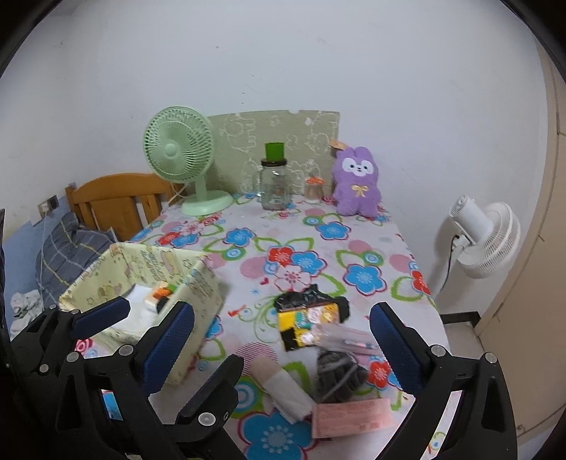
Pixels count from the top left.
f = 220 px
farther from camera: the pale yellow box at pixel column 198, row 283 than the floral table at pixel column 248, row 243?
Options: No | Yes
No
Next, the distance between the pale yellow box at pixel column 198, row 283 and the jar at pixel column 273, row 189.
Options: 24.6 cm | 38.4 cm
38.4 cm
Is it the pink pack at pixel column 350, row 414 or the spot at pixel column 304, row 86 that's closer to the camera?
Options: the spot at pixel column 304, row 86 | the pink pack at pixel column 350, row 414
the pink pack at pixel column 350, row 414
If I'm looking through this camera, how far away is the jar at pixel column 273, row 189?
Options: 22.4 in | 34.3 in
22.4 in
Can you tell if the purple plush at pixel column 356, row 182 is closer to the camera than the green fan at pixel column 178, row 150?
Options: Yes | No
No
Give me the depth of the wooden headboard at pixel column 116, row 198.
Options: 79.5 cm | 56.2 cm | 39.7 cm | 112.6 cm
79.5 cm
